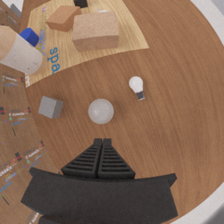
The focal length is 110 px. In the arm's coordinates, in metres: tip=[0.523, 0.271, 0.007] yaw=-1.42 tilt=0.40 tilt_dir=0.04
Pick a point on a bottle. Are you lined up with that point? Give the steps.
Bottle: pixel (19, 53)
Going straight down, the gripper lands at: (105, 129)
Error right in the picture ≈ -0.131 m
Error up in the picture ≈ 0.124 m
Picture right, in the arm's axes = (cos(yaw), sin(yaw)) = (cos(-1.42), sin(-1.42)) = (0.150, -0.989)
Picture up, in the arm's axes = (-sin(yaw), cos(yaw)) = (0.989, 0.150)
Move = error right × picture right + error up × picture up = -0.131 × (0.150, -0.989) + 0.124 × (0.989, 0.150) = (0.103, 0.148) m
Target = tip + move = (0.523, 0.271) + (0.103, 0.148) = (0.626, 0.419) m
Distance to move = √(0.103² + 0.148²) = 0.180 m
Lined up (within 0.02 m)? 0.180 ≥ 0.02, so no
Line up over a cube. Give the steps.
Cube: pixel (50, 107)
Going straight down, the gripper lands at: (105, 129)
Error right in the picture ≈ -0.089 m
Error up in the picture ≈ 0.041 m
Picture right, in the arm's axes = (cos(yaw), sin(yaw)) = (cos(-1.42), sin(-1.42)) = (0.150, -0.989)
Picture up, in the arm's axes = (-sin(yaw), cos(yaw)) = (0.989, 0.150)
Move = error right × picture right + error up × picture up = -0.089 × (0.150, -0.989) + 0.041 × (0.989, 0.150) = (0.027, 0.094) m
Target = tip + move = (0.523, 0.271) + (0.027, 0.094) = (0.550, 0.365) m
Distance to move = √(0.027² + 0.094²) = 0.098 m
Lined up before moving (within 0.02 m)? 0.098 ≥ 0.02, so no
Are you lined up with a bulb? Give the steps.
Bulb: pixel (137, 86)
Going straight down, the gripper lands at: (105, 129)
Error right in the picture ≈ 0.053 m
Error up in the picture ≈ 0.073 m
Picture right, in the arm's axes = (cos(yaw), sin(yaw)) = (cos(-1.42), sin(-1.42)) = (0.150, -0.989)
Picture up, in the arm's axes = (-sin(yaw), cos(yaw)) = (0.989, 0.150)
Move = error right × picture right + error up × picture up = 0.053 × (0.150, -0.989) + 0.073 × (0.989, 0.150) = (0.080, -0.041) m
Target = tip + move = (0.523, 0.271) + (0.080, -0.041) = (0.603, 0.230) m
Distance to move = √(0.080² + (-0.041)²) = 0.090 m
Lined up (within 0.02 m)? 0.090 ≥ 0.02, so no
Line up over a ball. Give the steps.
Ball: pixel (101, 111)
Going straight down, the gripper lands at: (105, 129)
Error right in the picture ≈ -0.005 m
Error up in the picture ≈ 0.034 m
Picture right, in the arm's axes = (cos(yaw), sin(yaw)) = (cos(-1.42), sin(-1.42)) = (0.150, -0.989)
Picture up, in the arm's axes = (-sin(yaw), cos(yaw)) = (0.989, 0.150)
Move = error right × picture right + error up × picture up = -0.005 × (0.150, -0.989) + 0.034 × (0.989, 0.150) = (0.033, 0.010) m
Target = tip + move = (0.523, 0.271) + (0.033, 0.010) = (0.556, 0.281) m
Distance to move = √(0.033² + 0.010²) = 0.034 m
Lined up before moving (within 0.02 m)? 0.034 ≥ 0.02, so no
